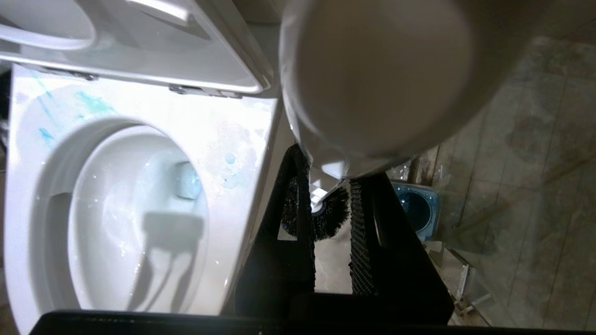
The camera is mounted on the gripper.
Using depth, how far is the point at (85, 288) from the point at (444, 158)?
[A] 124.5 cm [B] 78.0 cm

[B]

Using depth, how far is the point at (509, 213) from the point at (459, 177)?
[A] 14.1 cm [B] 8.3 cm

[A]

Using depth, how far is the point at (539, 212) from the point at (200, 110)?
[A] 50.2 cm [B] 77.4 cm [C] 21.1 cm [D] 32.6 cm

[B]

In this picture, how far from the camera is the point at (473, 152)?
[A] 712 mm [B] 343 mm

[A]

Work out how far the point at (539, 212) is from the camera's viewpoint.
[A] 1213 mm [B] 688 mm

[B]

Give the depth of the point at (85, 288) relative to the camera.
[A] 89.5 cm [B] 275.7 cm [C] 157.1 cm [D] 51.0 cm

[D]

